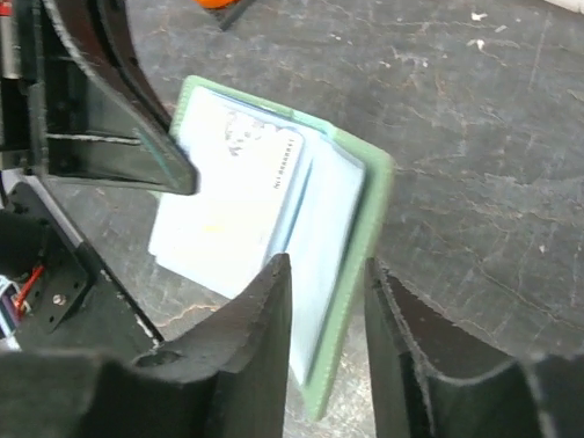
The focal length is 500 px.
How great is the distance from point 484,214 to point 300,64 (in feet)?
0.712

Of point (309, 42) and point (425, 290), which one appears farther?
point (309, 42)

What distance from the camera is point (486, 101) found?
338 millimetres

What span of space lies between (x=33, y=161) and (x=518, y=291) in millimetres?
280

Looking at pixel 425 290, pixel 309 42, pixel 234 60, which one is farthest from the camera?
pixel 234 60

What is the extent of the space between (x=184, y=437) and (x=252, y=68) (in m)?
0.448

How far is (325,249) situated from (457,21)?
265 millimetres

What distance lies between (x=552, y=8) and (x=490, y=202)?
147 mm

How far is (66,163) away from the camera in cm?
27.2

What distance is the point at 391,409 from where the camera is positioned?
81mm

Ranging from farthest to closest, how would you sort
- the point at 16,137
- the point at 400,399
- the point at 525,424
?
the point at 16,137
the point at 400,399
the point at 525,424

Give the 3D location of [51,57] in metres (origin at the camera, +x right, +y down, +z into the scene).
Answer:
(-0.118, -0.080, 0.254)

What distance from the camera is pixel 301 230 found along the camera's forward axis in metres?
0.224

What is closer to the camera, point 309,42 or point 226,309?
point 226,309

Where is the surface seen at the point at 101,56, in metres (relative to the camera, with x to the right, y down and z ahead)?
(-0.096, -0.082, 0.259)

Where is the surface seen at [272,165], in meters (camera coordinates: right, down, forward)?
(-0.008, -0.025, 0.236)

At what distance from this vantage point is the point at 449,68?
360mm

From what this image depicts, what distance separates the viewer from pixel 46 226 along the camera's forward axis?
0.537 meters

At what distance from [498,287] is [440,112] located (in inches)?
5.23

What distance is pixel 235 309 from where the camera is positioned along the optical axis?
10.1cm

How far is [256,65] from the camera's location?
0.468m

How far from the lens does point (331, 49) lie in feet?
1.395

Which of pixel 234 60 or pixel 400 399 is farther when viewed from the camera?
pixel 234 60
